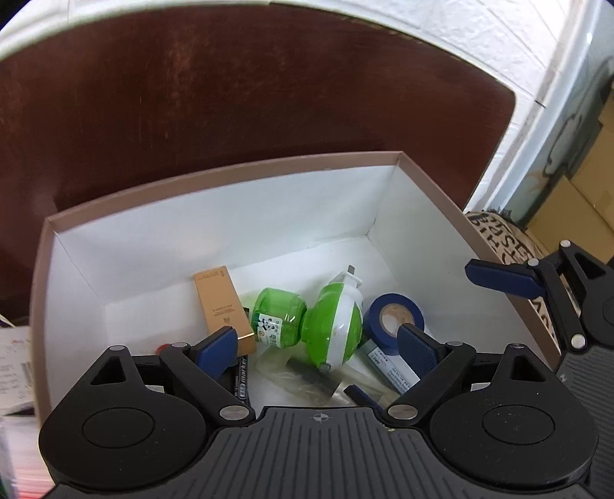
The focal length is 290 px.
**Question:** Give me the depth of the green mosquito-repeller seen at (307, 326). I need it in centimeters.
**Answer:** That's 20.7 cm.

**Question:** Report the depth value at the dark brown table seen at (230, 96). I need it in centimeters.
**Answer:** The depth is 15.5 cm.

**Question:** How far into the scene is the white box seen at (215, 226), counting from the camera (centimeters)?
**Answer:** Roughly 21.8 cm.

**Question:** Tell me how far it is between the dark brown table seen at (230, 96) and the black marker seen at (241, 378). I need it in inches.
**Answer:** My estimate is 7.8 in.

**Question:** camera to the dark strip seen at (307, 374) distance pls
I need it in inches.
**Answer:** Estimated at 8.7 in.

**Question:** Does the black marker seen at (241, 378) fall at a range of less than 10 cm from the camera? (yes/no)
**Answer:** no

